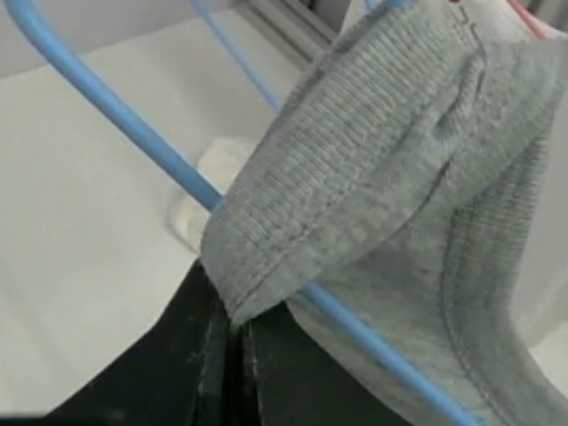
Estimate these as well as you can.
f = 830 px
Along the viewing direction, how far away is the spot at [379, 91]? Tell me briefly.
I'd estimate 4.5 inches.
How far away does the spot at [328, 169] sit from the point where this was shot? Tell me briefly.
Around 4.5 inches.
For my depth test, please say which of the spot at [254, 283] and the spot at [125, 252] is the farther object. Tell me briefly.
The more distant is the spot at [125, 252].
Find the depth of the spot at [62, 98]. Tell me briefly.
Around 31.1 inches.
